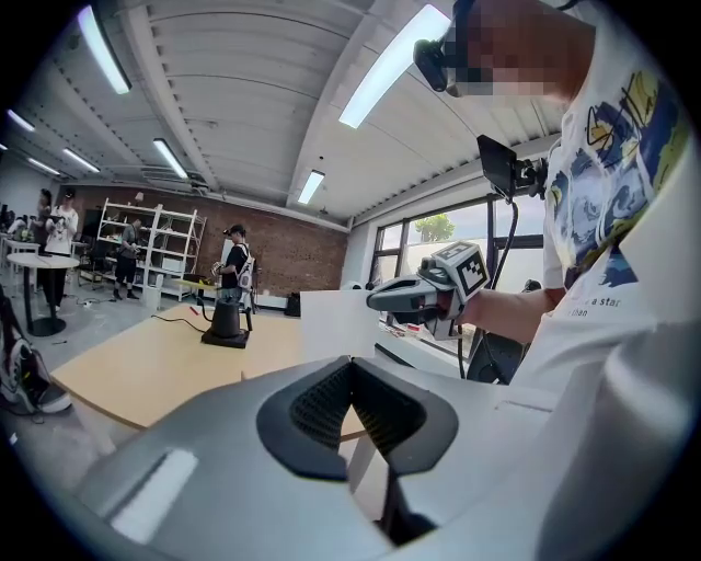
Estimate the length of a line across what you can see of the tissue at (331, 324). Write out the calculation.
Physical span ≈ 12.1 cm
Edges: (301, 326), (378, 321)
Span in the image = √((378 − 301)² + (326 − 321)²) = 77 px
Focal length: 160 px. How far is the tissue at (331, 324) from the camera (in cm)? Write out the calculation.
Distance from the camera = focal length × physical span ÷ span in the image = 160 × 12.1 ÷ 77 = 25.1 cm
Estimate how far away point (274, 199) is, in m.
3.83
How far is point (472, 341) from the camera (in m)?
1.74
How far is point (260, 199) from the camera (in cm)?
371.6
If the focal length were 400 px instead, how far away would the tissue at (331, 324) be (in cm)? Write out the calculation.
Distance from the camera = focal length × physical span ÷ span in the image = 400 × 12.1 ÷ 77 = 62.9 cm
